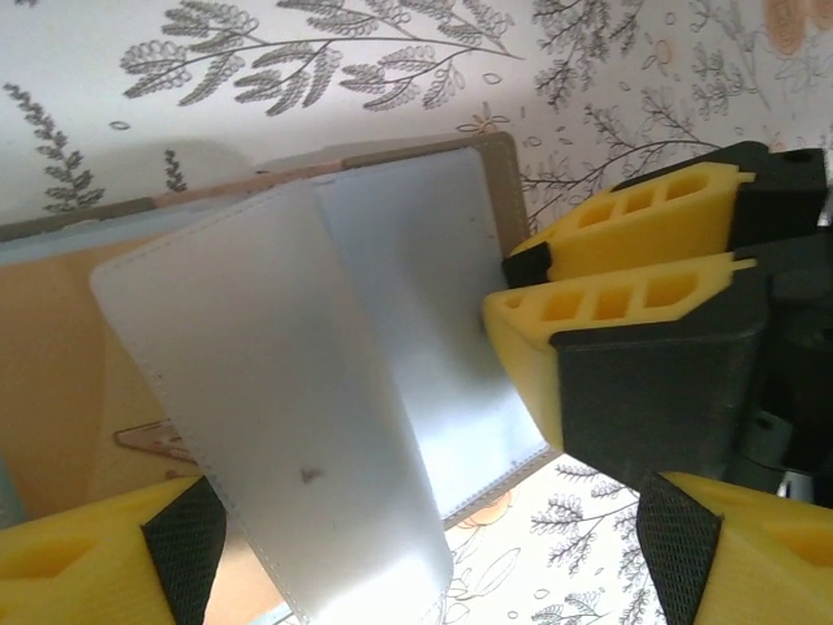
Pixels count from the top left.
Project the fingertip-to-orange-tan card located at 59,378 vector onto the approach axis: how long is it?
0.3 inches.
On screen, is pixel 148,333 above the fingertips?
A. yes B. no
A. yes
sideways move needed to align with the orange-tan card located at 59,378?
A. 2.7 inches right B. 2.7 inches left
B. 2.7 inches left
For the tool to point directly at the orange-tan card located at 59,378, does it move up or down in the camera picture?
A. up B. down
A. up
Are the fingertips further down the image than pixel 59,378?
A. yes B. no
A. yes
